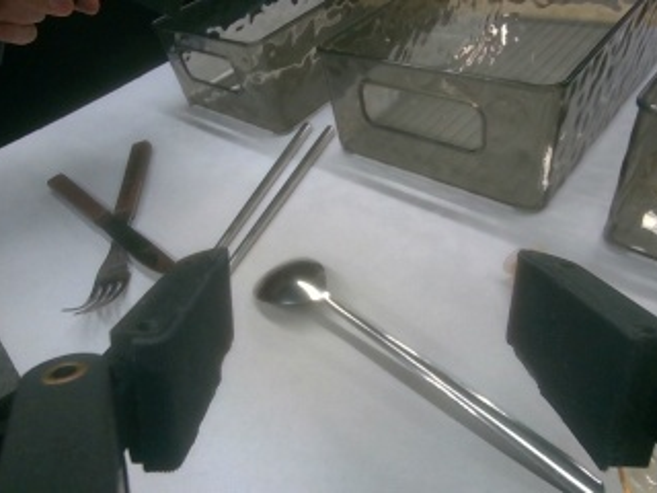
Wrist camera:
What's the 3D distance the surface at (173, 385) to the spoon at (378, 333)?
156 mm
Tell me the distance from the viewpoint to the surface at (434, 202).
273 mm
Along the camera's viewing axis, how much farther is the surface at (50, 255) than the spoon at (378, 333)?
98 mm
